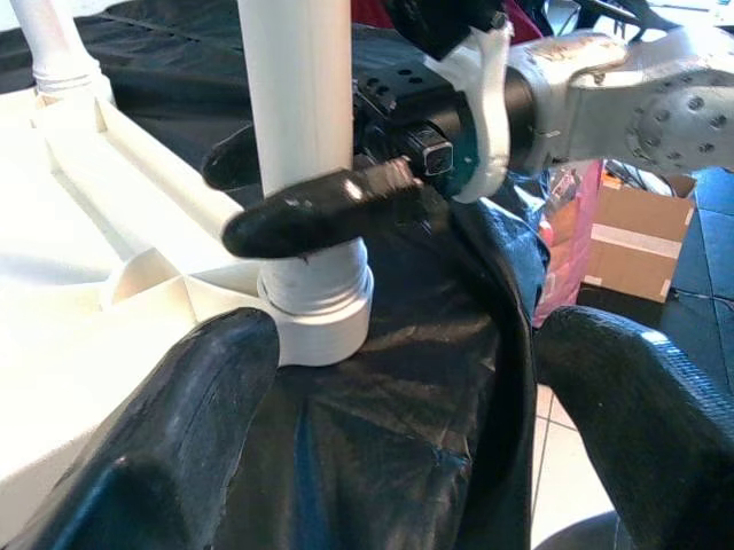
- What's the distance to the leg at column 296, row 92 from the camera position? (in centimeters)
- 15.1 centimeters
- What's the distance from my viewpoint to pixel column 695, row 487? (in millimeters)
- 60 millimeters
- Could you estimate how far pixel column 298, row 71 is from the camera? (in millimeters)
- 147 millimeters
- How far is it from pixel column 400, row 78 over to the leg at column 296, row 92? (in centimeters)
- 5.1 centimeters
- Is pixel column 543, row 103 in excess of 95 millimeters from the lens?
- yes
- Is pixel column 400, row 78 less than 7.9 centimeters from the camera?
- no
